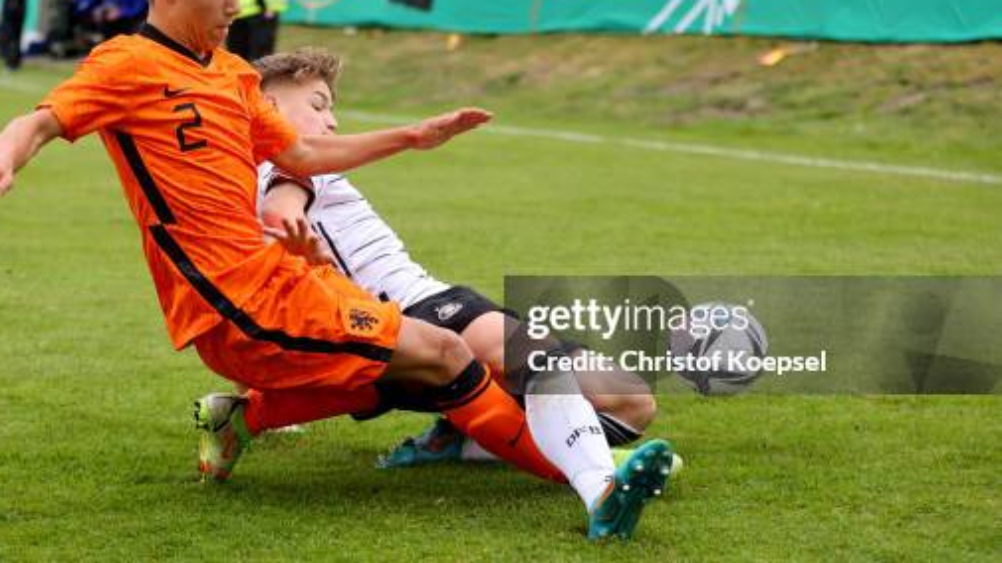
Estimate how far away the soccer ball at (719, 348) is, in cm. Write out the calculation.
Opposite edges: (670, 346), (768, 346)
True size ≈ 31.7 cm
Size in the image = 768 - 670 = 98 px
Focal length ≈ 1740 px
Depth = focal length × true size / size in the image = 1740 × 31.7 / 98 = 562.8 cm
